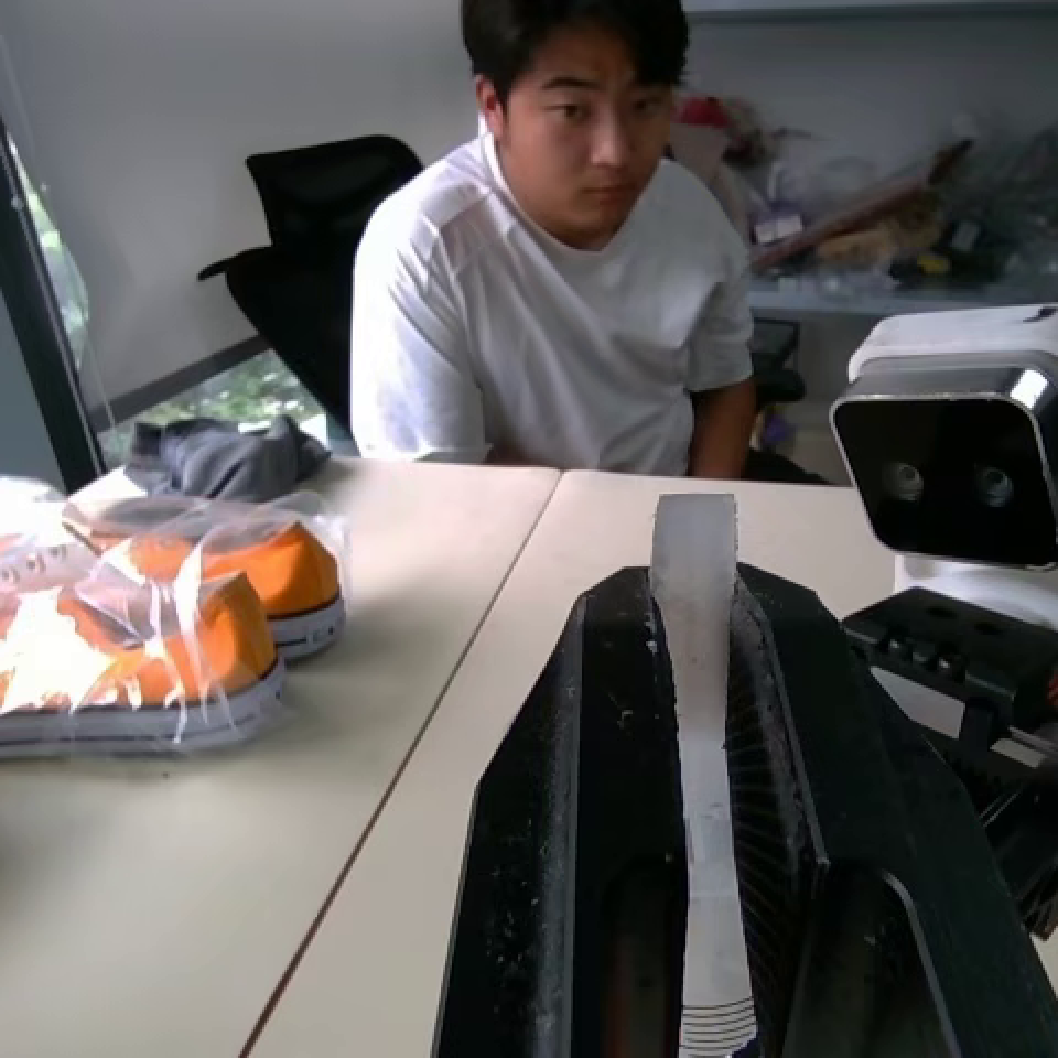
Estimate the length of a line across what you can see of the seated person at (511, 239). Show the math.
True size ≈ 41.1 cm
Endpoints: (362, 239), (741, 239)
Size in the image = 741 - 362 = 379 px
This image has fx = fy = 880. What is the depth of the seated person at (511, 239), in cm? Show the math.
Distance from the camera = focal length × true size / size in the image = 880 × 41.1 / 379 = 95.4 cm
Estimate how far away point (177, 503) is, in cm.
48.0
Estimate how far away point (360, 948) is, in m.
0.33
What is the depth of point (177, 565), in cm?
43.4
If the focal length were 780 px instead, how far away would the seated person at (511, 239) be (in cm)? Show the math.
Distance from the camera = focal length × true size / size in the image = 780 × 41.1 / 379 = 84.6 cm
